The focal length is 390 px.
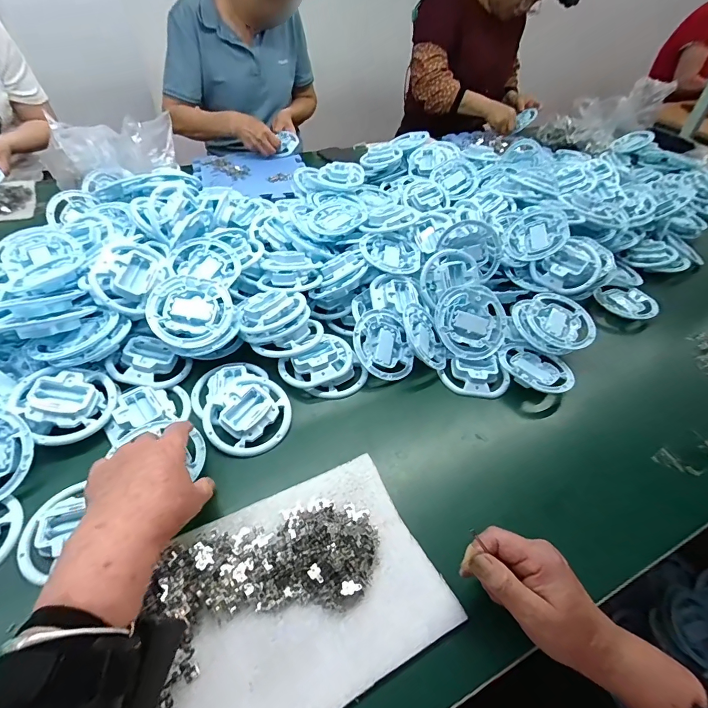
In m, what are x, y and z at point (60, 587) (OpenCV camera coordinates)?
(-0.183, 0.146, 0.246)

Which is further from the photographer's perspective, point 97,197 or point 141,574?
point 97,197

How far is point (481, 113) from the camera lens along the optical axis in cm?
128.0

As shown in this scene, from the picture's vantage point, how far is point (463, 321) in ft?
1.95

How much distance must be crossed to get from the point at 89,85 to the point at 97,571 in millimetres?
2089

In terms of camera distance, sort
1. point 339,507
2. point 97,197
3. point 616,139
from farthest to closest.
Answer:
point 616,139, point 97,197, point 339,507

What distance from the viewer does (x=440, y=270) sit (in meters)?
0.63

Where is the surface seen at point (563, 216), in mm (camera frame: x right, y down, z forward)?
(352, -232, 661)

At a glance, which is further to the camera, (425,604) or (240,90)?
(240,90)

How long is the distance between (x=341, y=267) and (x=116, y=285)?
318 millimetres

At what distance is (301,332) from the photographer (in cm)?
56.8

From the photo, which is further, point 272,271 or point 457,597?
point 272,271

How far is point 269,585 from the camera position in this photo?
1.181 feet

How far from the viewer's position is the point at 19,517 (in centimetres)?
40.7

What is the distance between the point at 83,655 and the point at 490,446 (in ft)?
1.45

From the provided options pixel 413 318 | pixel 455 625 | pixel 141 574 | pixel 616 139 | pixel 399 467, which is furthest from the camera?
pixel 616 139

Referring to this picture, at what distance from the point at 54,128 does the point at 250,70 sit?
614 millimetres

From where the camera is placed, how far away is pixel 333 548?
0.38 meters

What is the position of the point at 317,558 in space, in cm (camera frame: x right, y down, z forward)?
(-3.4, 19.3, 37.1)

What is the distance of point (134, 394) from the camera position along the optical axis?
503mm

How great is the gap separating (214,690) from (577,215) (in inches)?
32.47

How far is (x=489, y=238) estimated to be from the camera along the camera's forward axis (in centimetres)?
64.2

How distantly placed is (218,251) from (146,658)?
515 millimetres
